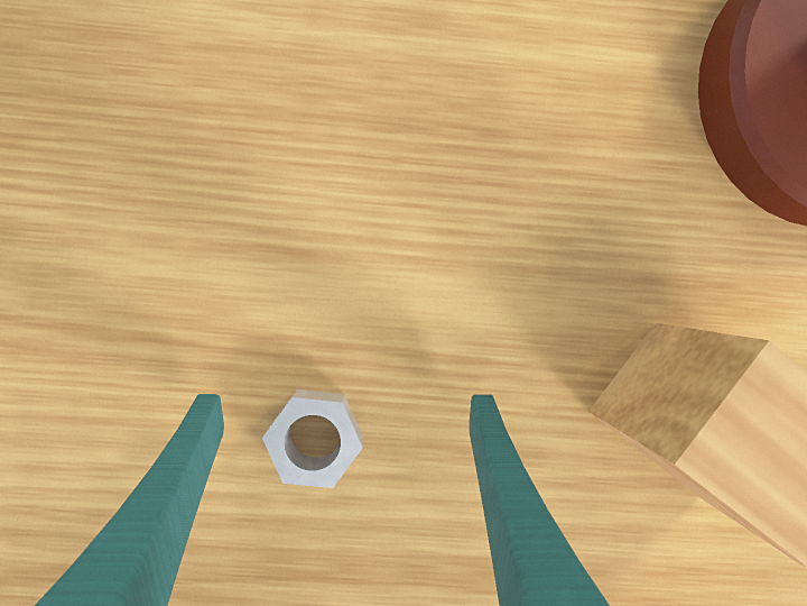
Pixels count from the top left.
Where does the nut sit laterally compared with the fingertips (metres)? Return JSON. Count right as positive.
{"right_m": -0.013}
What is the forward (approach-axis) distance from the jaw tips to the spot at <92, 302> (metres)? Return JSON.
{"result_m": 0.024}
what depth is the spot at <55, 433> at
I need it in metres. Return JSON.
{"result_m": 0.191}
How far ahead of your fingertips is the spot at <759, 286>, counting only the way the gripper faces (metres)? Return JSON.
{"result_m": 0.030}
